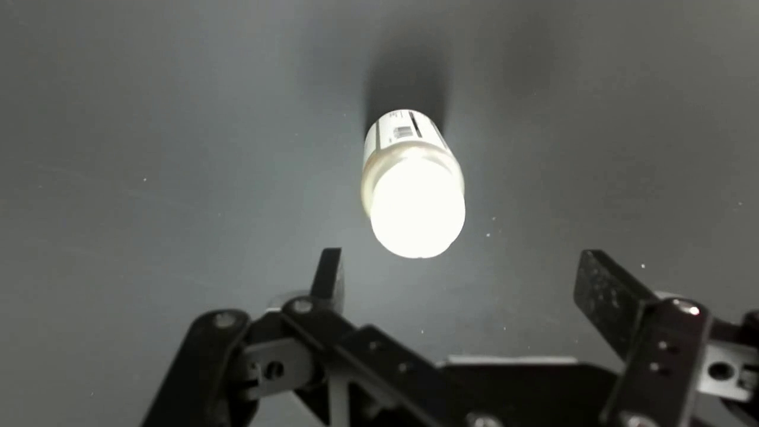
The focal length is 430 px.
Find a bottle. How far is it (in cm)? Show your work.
Location: (412, 178)
Edges: (361, 185), (464, 181)
Apparent size = √((464 - 361)² + (185 - 181)²) = 103 px
True size ≈ 4.6 cm
Depth = focal length · true size / apparent size = 430 · 4.6 / 103 = 19.2 cm
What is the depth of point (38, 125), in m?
0.273
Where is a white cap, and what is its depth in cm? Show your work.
Location: (417, 212)
Edges: (417, 158), (417, 257)
Apparent size = 257 - 158 = 99 px
True size ≈ 4.3 cm
Depth = focal length · true size / apparent size = 430 · 4.3 / 99 = 18.7 cm
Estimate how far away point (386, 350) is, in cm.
9.1
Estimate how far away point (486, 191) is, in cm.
29.7
